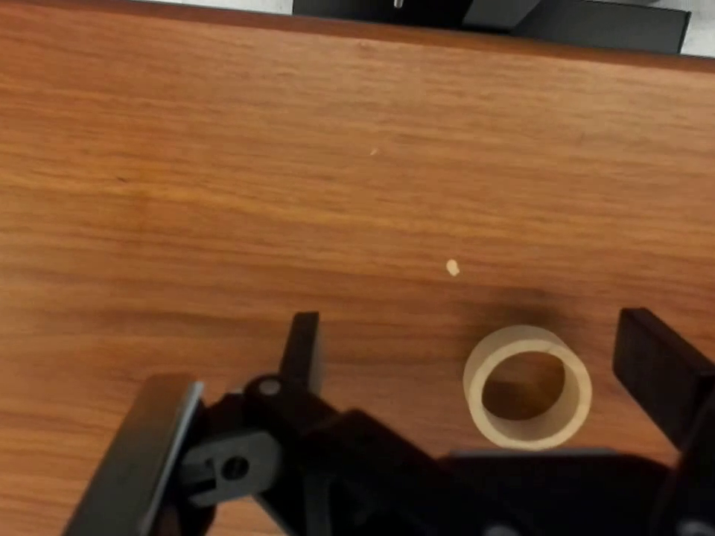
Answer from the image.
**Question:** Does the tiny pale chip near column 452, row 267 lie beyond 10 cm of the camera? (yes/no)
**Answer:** yes

